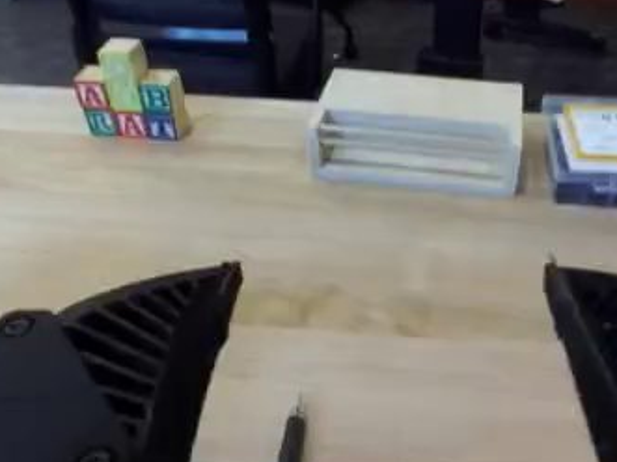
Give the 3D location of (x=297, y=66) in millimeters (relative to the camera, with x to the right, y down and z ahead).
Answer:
(-27, -439, 1821)

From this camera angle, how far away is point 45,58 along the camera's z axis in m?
2.847

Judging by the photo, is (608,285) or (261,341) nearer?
(608,285)

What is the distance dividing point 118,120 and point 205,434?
14.30 inches

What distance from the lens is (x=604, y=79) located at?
2.407 m

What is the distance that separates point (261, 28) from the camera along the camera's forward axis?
4.982ft

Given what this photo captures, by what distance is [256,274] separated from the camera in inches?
20.77

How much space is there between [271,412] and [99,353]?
29.8 cm

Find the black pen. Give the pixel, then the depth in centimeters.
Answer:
(289, 436), 40.6 centimeters

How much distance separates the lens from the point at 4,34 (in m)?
3.076

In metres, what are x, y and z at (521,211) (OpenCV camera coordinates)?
(0.181, -0.017, 0.566)

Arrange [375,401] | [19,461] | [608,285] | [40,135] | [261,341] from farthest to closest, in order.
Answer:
[40,135] → [261,341] → [375,401] → [608,285] → [19,461]

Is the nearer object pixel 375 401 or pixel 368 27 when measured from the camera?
pixel 375 401

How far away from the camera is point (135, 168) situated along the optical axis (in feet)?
2.121

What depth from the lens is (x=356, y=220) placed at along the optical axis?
1.871ft

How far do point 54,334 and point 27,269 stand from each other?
43.6cm

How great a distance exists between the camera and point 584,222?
1.805ft

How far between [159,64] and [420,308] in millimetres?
1313
